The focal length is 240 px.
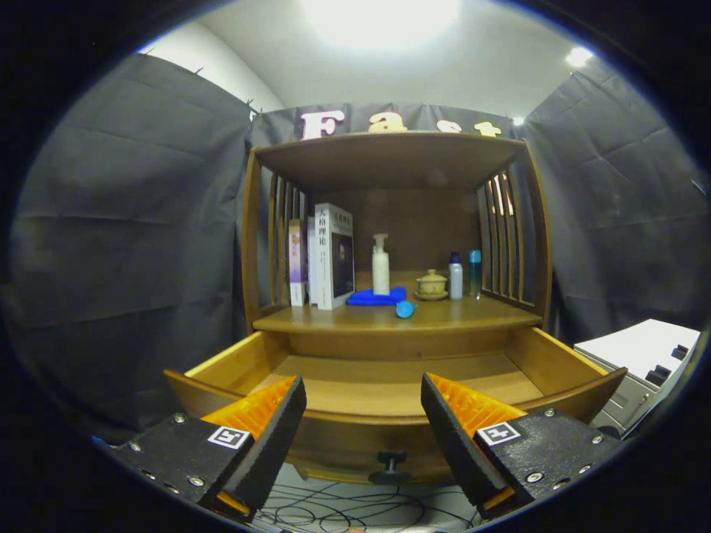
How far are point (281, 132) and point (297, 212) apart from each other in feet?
3.403

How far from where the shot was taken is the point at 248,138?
47.43 inches

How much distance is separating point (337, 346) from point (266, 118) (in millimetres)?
1665

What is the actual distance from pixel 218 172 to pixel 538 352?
4.717 feet

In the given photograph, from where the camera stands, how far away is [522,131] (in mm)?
1112

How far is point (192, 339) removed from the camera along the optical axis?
0.790 metres

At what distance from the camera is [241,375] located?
312 mm

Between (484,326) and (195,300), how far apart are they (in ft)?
3.295

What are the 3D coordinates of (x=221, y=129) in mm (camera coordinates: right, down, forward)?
(-771, -911, 1015)

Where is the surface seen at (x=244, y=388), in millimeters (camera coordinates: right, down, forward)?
(-178, 218, 308)

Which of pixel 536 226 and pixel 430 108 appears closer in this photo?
pixel 536 226

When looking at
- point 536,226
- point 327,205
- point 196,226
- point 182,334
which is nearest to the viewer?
point 536,226

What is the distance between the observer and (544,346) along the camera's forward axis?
0.914 feet

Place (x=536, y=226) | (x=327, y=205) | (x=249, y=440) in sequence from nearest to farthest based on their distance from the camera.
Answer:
(x=249, y=440) < (x=536, y=226) < (x=327, y=205)

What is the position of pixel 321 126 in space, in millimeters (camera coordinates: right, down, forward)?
(-214, -988, 1250)

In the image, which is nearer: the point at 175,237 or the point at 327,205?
the point at 327,205

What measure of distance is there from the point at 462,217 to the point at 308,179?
1.530 feet

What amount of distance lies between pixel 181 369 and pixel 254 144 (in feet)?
4.600

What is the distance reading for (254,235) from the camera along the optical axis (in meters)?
0.423

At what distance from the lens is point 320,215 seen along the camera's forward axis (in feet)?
1.751

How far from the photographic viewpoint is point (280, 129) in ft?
4.101

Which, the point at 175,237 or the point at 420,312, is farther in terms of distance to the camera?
the point at 175,237

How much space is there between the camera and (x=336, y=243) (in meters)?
0.562
